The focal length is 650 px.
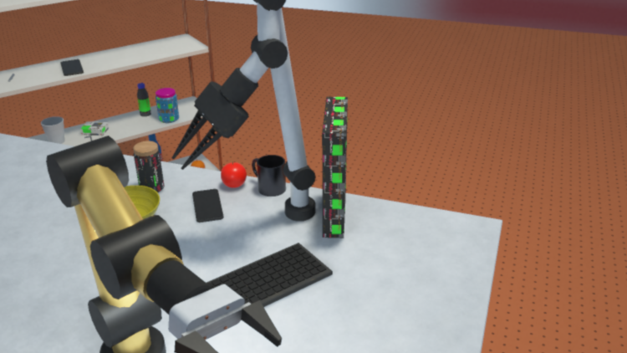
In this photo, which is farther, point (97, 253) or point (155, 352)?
point (155, 352)

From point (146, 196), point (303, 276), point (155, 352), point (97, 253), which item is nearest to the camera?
point (97, 253)

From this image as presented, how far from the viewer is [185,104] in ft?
9.26

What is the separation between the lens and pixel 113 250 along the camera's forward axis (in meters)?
0.88

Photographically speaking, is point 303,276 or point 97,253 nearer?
point 97,253

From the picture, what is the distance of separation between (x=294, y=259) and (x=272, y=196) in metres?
0.30

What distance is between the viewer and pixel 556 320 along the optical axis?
2499 mm

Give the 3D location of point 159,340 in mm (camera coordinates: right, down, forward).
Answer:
(-288, 307, 1206)

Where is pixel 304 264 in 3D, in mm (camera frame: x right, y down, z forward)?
(-19, 194, 1427)

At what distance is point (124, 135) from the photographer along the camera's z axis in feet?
8.45

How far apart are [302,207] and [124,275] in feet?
2.49

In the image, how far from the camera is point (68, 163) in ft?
3.24

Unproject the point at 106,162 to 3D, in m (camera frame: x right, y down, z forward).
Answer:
(-0.326, -0.022, 1.015)

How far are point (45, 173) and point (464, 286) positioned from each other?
1186 millimetres

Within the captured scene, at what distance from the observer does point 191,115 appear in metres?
2.73

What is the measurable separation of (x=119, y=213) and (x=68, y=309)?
19.90 inches

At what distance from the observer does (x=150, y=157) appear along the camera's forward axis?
1.66 m

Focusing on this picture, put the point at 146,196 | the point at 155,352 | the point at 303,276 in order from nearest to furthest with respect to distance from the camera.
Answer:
the point at 155,352 < the point at 303,276 < the point at 146,196

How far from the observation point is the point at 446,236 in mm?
1544

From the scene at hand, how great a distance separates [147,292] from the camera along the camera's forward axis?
0.87 metres

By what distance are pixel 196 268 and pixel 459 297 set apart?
576 mm

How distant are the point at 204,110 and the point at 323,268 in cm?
42.8
